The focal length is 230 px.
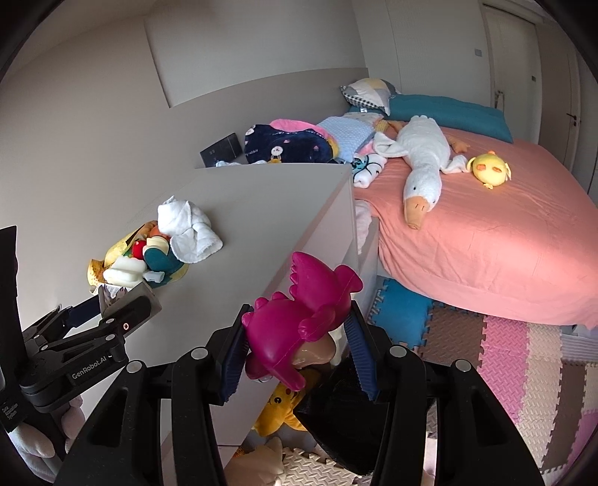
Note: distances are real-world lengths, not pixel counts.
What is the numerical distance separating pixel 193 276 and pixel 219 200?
192mm

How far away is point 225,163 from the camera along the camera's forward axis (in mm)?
718

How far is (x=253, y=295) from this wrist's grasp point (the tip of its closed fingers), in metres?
0.12

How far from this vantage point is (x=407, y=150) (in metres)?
0.87

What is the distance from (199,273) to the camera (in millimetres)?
279

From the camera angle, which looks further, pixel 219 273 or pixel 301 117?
pixel 301 117

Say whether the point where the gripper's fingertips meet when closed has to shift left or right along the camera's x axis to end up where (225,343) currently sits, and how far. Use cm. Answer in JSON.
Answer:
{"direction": "left", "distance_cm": 3.1}

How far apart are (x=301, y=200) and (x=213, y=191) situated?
0.720 ft

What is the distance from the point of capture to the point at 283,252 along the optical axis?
274 mm

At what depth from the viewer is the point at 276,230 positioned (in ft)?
1.01

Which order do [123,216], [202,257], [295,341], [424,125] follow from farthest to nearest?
[424,125] → [123,216] → [202,257] → [295,341]

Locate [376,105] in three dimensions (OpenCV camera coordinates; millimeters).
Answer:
(597, -1116, 1430)

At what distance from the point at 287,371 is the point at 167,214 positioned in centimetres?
29.0

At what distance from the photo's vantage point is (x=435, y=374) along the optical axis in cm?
6.6

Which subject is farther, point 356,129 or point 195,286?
point 356,129

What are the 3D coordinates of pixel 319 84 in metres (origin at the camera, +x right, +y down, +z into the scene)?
(0.131, -1.055, 1.173)

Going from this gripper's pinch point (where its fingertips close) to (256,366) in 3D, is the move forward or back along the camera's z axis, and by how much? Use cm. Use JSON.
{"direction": "back", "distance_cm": 3.6}

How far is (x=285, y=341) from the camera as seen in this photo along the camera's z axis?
0.09 m

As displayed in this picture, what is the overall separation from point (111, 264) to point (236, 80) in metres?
0.76

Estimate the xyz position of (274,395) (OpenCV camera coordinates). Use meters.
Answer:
(-0.088, 0.510, 0.696)

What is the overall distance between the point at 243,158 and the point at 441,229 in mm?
758

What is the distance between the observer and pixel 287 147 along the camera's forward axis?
64.0 cm

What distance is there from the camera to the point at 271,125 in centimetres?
70.7

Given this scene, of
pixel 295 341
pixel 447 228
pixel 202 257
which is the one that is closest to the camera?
pixel 295 341

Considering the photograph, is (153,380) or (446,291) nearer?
(153,380)

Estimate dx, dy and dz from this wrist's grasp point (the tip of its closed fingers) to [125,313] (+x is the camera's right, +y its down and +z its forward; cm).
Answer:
(-13.0, 0.9, 0.0)

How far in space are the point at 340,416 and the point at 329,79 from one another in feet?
6.20
